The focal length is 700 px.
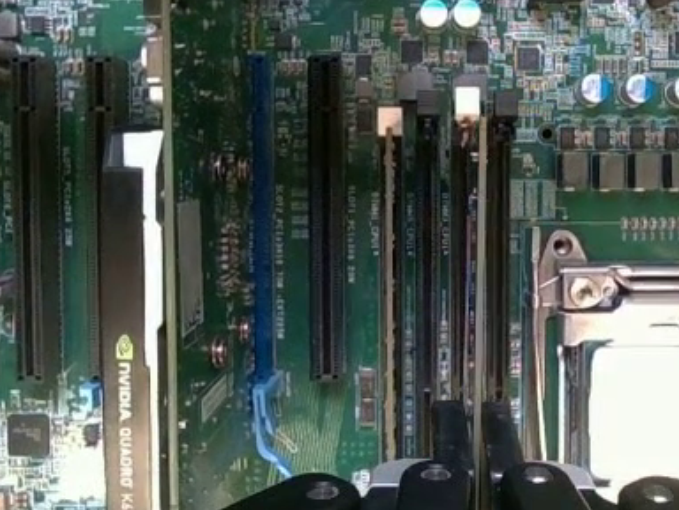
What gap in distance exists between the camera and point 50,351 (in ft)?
0.68

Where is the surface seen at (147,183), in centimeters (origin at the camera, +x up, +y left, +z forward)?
(1.4, 3.5, 13.4)

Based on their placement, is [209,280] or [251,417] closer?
[209,280]

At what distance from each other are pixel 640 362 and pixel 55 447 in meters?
0.17

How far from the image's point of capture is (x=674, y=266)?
0.630 ft

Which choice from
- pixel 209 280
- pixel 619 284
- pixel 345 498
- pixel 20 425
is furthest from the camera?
pixel 20 425

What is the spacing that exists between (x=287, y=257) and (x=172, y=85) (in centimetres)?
8.1

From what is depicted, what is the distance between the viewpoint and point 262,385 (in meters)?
0.20

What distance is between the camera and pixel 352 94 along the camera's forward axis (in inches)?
7.79

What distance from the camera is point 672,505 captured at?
0.10 metres

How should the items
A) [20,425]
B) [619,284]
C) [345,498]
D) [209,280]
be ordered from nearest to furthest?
1. [345,498]
2. [209,280]
3. [619,284]
4. [20,425]

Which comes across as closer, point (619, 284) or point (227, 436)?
point (227, 436)

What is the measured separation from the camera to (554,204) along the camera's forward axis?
0.640 ft

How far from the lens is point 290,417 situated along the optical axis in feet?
0.68

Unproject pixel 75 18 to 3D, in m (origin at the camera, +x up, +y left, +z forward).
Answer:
(0.067, 0.075, 0.202)

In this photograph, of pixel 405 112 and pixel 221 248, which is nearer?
pixel 221 248

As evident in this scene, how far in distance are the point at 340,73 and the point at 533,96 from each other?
0.06 metres

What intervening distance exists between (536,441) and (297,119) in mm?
115

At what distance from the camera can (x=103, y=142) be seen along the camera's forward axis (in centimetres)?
20.0

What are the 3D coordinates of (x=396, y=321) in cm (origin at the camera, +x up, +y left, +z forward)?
(-1.9, -1.7, 20.0)

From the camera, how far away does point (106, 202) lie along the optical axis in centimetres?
13.6

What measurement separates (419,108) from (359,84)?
0.02 metres
